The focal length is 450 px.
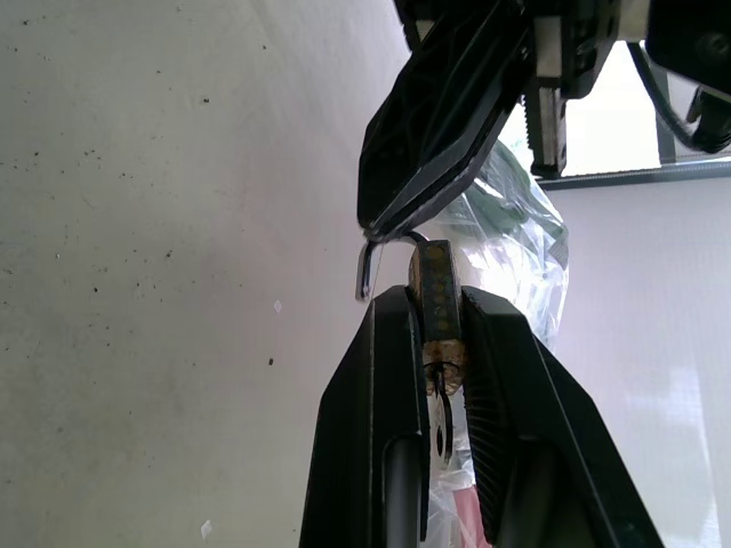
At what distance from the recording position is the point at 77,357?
131 millimetres

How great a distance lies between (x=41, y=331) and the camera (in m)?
0.121

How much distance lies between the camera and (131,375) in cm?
14.9

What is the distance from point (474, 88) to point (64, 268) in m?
0.122

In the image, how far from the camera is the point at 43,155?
12.4 centimetres

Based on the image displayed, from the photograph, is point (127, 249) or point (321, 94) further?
point (321, 94)

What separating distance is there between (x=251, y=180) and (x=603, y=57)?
15.4cm

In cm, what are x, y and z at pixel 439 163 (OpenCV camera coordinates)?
(1.8, -2.5, 10.2)

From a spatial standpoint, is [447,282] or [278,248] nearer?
[447,282]

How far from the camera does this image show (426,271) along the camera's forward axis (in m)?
0.092

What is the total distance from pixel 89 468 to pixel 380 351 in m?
0.115

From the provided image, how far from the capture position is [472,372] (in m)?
0.080

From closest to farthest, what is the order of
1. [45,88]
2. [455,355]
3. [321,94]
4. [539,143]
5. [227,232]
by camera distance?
[455,355], [45,88], [539,143], [227,232], [321,94]

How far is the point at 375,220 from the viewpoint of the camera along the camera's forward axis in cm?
10.1

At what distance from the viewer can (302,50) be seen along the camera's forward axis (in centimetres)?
26.8

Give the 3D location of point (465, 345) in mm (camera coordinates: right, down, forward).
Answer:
(20, 13, 84)

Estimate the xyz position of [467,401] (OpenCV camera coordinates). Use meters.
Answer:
(0.020, 0.023, 0.082)

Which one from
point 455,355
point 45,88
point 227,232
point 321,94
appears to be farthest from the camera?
point 321,94

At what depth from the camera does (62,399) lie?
12.6 cm

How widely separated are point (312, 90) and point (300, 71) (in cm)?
1.5

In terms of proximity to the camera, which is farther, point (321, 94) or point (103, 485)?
point (321, 94)
